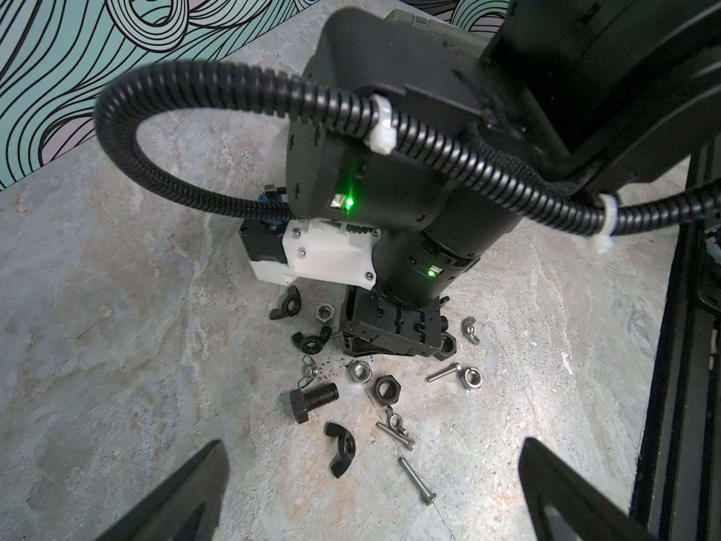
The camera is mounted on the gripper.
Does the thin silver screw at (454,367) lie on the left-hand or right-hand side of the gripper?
right
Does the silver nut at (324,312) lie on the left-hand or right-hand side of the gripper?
left
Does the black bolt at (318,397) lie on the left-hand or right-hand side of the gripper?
left
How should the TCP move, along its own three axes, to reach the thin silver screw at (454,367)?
7.8cm to the right, 12.4cm down, 16.8cm forward
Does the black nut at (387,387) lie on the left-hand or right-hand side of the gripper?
right
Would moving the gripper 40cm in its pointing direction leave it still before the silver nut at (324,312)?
no
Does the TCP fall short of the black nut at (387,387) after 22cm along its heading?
no
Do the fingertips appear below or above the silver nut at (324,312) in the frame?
below
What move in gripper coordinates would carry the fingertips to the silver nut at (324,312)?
5.3cm to the left, 8.9cm down, 20.6cm forward
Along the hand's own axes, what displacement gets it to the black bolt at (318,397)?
5.0cm to the left, 12.4cm down, 13.2cm forward
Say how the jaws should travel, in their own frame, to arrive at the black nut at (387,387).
1.2cm to the right, 13.2cm down, 15.1cm forward
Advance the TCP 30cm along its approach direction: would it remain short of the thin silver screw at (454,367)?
no
